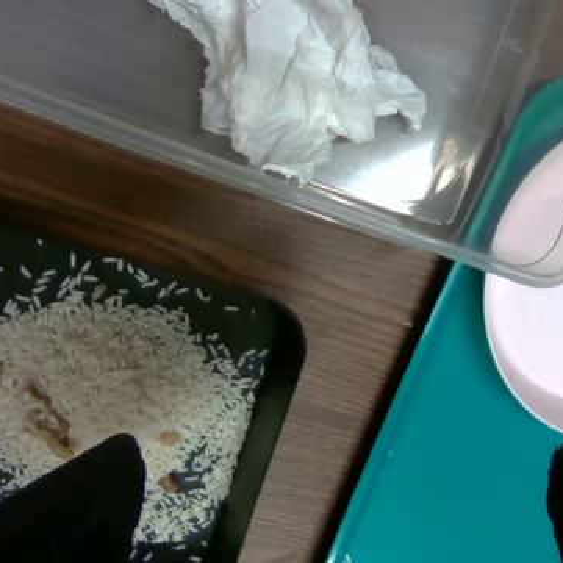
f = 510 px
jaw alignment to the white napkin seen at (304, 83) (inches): 0.7 to the left and 2.1 up
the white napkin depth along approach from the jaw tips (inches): 6.1
